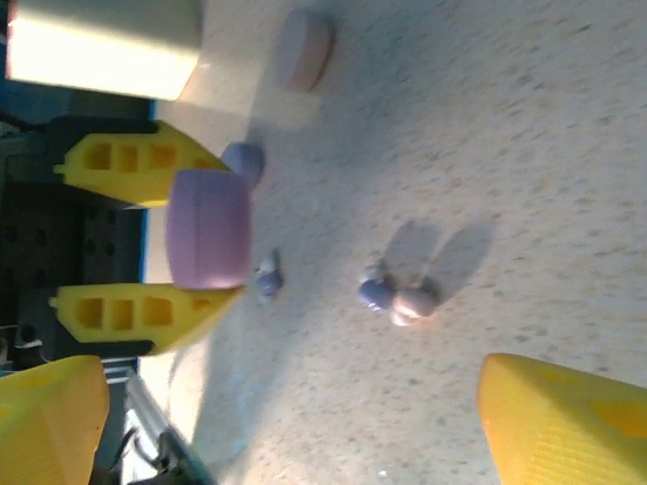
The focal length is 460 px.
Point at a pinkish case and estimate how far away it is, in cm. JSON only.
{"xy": [304, 48], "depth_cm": 31.6}
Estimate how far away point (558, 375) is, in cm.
7.9
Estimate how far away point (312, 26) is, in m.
0.314
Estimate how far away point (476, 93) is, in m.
0.223
